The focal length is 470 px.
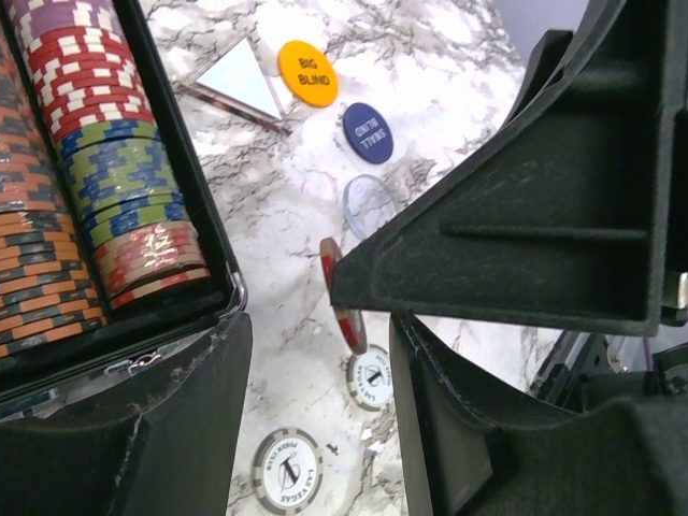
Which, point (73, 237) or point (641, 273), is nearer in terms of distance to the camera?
point (641, 273)

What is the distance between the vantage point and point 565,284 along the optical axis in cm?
12.3

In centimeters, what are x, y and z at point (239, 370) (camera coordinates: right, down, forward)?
(-2.9, 3.1, 12.9)

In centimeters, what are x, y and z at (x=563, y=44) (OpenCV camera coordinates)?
(8.0, -7.7, 16.8)

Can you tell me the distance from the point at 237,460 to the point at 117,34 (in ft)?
0.63

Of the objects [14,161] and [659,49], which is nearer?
[659,49]

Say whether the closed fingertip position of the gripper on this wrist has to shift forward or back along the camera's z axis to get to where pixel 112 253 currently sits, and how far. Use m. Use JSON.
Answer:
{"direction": "forward", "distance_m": 0.019}

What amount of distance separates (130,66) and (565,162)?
0.552 ft

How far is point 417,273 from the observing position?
0.13 m

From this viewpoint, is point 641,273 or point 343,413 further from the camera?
point 343,413

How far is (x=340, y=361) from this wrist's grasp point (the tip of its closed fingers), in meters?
0.13

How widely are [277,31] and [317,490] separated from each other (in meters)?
0.29

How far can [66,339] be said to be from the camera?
146 millimetres

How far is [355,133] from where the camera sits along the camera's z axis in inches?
13.12

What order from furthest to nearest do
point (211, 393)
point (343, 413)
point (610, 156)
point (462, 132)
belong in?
point (462, 132) > point (343, 413) > point (610, 156) > point (211, 393)

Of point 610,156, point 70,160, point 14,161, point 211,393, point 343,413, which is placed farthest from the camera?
point 343,413

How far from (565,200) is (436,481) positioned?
8.0cm

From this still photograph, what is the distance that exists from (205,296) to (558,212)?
5.24 inches

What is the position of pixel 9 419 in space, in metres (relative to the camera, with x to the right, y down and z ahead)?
(-0.105, 0.051, 0.144)

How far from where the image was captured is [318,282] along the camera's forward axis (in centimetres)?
27.8

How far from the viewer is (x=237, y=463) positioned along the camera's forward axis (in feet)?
0.71

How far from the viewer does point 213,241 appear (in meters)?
0.20

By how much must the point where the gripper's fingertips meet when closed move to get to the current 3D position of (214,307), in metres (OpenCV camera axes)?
(-0.046, 0.000, 0.042)

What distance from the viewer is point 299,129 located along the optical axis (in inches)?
11.93

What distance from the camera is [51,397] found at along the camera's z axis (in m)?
0.15

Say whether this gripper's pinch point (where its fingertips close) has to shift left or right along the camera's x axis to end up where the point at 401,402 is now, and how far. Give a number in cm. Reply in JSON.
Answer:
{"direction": "right", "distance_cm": 2.2}

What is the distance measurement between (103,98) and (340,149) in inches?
6.87
